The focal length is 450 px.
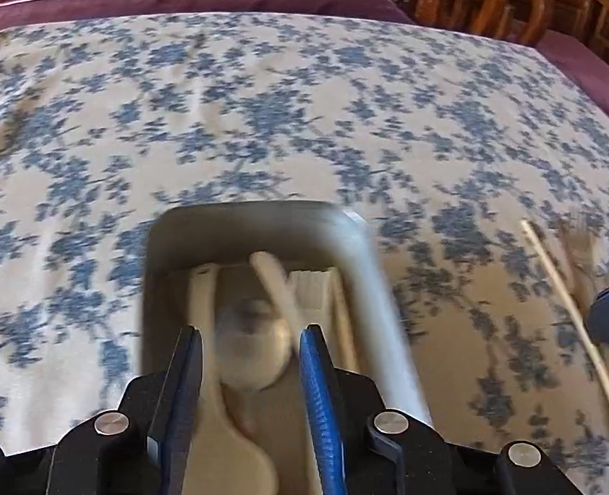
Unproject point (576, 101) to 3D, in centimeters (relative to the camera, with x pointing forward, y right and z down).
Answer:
(58.8, 44.2, -22.3)

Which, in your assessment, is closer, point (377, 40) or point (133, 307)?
point (133, 307)

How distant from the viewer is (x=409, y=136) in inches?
16.58

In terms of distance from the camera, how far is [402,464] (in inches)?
2.80

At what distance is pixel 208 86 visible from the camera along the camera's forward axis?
43.5cm

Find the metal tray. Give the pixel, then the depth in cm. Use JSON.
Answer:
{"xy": [380, 293], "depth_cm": 22.8}

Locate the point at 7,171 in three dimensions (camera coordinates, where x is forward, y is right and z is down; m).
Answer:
(0.313, -0.251, -0.063)

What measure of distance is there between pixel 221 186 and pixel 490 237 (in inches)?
8.67

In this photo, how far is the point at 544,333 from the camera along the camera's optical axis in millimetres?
285

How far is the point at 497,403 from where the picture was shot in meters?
0.245

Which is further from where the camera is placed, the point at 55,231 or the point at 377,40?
the point at 377,40

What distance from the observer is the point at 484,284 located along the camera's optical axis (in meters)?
0.308

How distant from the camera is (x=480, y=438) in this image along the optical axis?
0.229 m

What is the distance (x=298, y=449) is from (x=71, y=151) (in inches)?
11.61

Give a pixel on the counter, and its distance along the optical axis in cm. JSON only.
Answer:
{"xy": [36, 184], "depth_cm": 30.9}

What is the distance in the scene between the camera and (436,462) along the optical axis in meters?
0.070

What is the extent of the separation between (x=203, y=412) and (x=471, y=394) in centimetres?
15.7

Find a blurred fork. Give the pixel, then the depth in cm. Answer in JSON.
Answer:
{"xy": [578, 242], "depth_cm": 35.7}

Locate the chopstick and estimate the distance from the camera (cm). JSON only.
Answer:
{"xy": [574, 318], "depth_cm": 29.3}

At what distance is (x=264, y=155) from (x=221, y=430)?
0.768ft

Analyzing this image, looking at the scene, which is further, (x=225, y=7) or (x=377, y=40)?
(x=225, y=7)
